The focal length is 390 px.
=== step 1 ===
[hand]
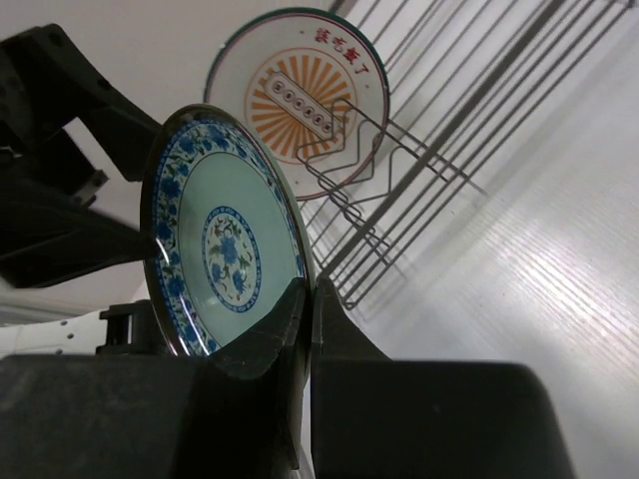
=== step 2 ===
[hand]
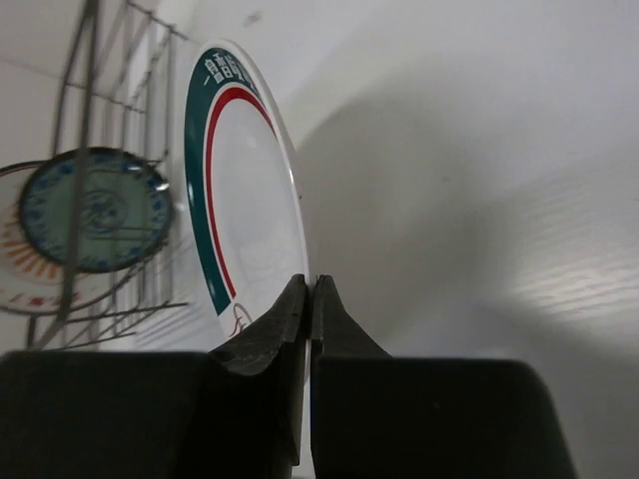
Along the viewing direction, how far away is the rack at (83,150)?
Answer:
34.6 cm.
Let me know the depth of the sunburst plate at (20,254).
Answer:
45.3 cm.
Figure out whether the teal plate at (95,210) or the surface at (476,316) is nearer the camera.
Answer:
The surface at (476,316).
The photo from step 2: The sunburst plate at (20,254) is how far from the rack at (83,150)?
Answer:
20.3 cm.
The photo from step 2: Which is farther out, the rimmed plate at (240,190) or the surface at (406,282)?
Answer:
The rimmed plate at (240,190).
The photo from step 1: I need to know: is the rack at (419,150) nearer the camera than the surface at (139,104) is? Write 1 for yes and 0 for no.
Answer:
1
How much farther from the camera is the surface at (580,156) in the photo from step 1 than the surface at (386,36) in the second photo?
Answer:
8.4 cm.
